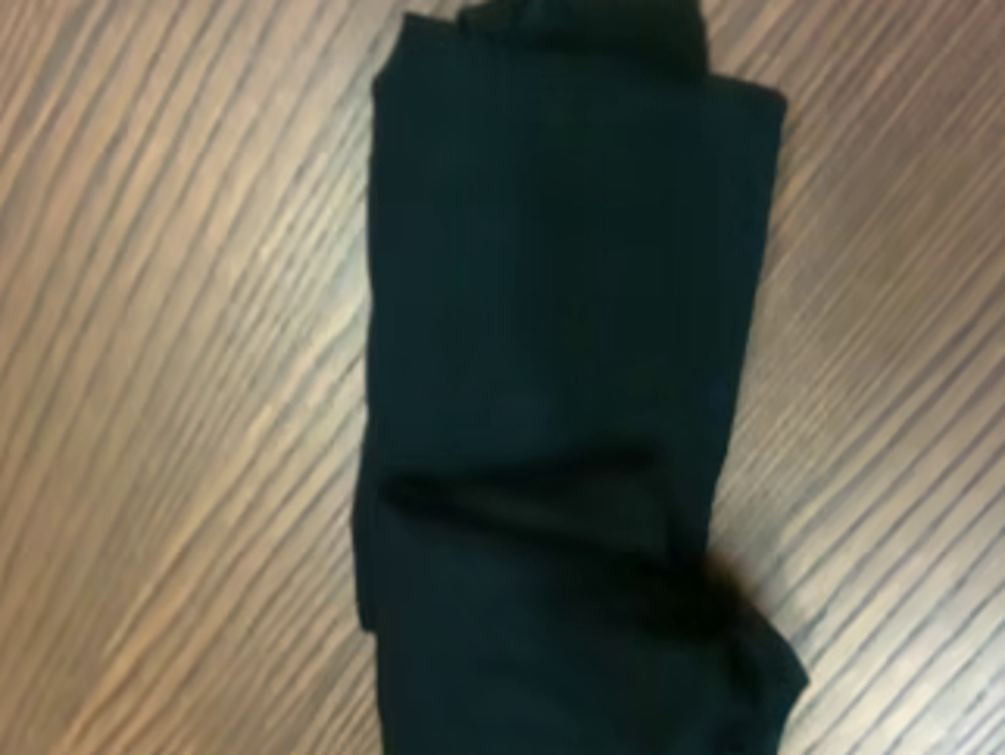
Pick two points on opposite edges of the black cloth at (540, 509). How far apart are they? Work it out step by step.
Actual size: about 11.9 cm
Edges: (353, 516), (709, 504)
Apparent size = sqrt((709 - 353)^2 + (516 - 504)^2) = 356 px
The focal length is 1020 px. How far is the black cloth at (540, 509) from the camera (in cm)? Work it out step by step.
Depth = focal length * actual size / apparent size = 1020 * 11.9 / 356 = 34.1 cm
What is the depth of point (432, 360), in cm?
32.8
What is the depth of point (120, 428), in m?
0.361
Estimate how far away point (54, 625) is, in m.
0.388
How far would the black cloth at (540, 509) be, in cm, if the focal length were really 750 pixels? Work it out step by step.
Depth = focal length * actual size / apparent size = 750 * 11.9 / 356 = 25.1 cm
